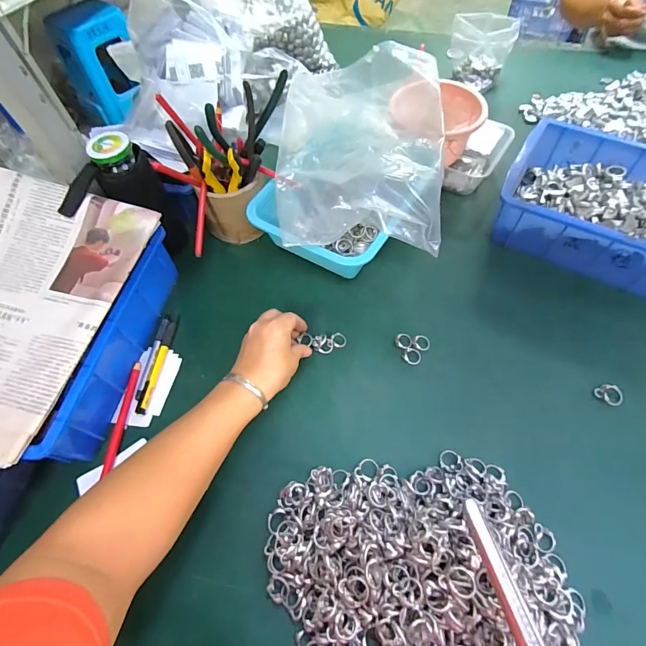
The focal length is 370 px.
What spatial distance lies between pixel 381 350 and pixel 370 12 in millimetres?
2536

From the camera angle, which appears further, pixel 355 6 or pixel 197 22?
pixel 355 6

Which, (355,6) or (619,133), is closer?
(619,133)

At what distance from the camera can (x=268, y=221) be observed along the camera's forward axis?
0.50m

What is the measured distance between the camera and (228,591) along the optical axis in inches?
13.61

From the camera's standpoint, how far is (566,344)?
17.51 inches

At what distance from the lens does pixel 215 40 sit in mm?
540

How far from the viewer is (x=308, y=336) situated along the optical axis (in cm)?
47.4

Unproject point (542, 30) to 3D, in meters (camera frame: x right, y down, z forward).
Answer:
(1.179, -1.570, 1.923)

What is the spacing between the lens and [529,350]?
449mm

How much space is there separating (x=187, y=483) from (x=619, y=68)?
1.06 m

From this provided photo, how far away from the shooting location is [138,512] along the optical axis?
29.2 centimetres

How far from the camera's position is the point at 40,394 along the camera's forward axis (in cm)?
34.8

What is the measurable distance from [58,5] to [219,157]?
6.741 feet

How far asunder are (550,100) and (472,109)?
0.25 metres

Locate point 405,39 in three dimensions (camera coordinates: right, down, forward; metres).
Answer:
(0.189, -0.647, 0.822)

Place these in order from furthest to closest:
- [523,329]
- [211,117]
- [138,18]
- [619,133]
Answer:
[619,133] > [138,18] > [523,329] > [211,117]

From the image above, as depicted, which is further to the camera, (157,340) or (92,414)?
(157,340)

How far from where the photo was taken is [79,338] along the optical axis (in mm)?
368

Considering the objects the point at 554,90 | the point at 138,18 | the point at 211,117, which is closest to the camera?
the point at 211,117

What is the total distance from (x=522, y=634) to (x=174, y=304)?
19.32 inches

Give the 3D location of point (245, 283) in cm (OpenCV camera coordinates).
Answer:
(-11.2, -5.8, 53.4)

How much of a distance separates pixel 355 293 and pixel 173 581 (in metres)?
0.37
